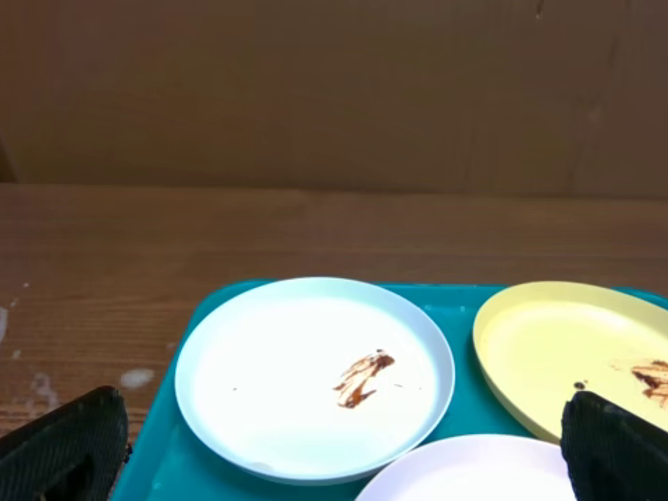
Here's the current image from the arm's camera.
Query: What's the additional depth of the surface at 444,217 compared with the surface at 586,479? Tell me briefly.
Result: 47.3 centimetres behind.
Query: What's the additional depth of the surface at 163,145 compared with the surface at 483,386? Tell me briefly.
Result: 31.1 centimetres behind.
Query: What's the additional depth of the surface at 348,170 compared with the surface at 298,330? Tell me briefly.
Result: 25.8 centimetres behind.
